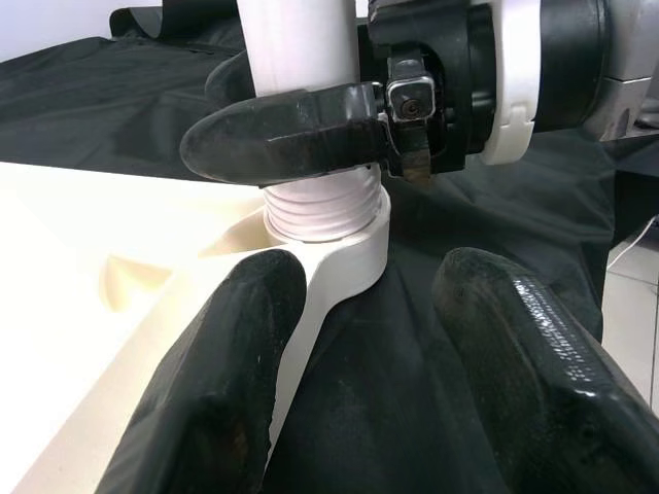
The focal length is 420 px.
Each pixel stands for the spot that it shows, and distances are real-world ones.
**Question:** Determine the distance from the point at (x=439, y=220) to the point at (x=228, y=355).
**Answer:** Approximately 0.166 metres.

**Question:** Determine the distance from the point at (x=624, y=54) to the point at (x=295, y=134).
**Answer:** Approximately 0.090 metres.

**Question:** Determine the distance from the point at (x=174, y=39) to the point at (x=445, y=230).
**Answer:** Approximately 0.431 metres.

**Question:** Work out how far the point at (x=439, y=220) is from the camera's viewpoint.
**Answer:** 0.211 metres from the camera.

**Question:** am i right that the point at (x=228, y=355) is further from camera than the point at (x=445, y=230)
(yes/no)
**Answer:** no

**Question:** Compute the depth difference, the point at (x=174, y=39) minus the point at (x=295, y=134).
**Answer:** Something like 0.365 metres.

**Question:** depth from camera for the point at (x=590, y=180)
**Answer:** Looks like 0.229 metres.

